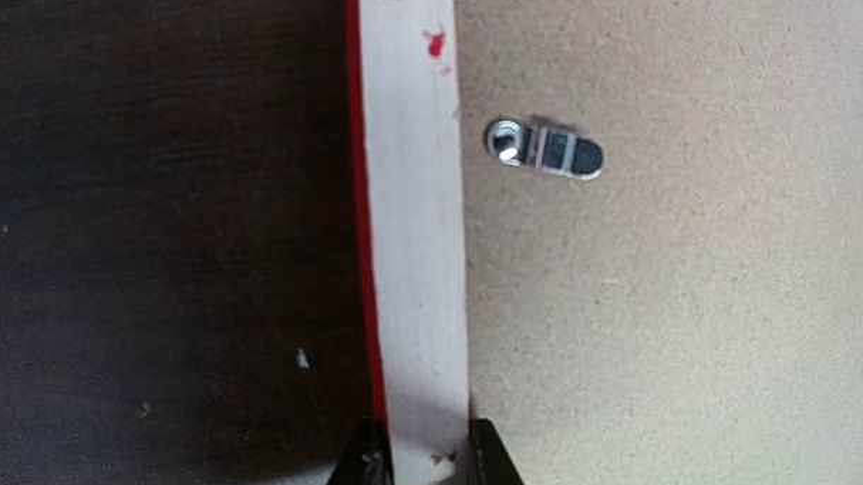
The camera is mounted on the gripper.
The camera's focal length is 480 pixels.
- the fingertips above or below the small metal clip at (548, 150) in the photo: below
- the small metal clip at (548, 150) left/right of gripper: right
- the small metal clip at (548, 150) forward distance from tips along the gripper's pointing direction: 27 millimeters
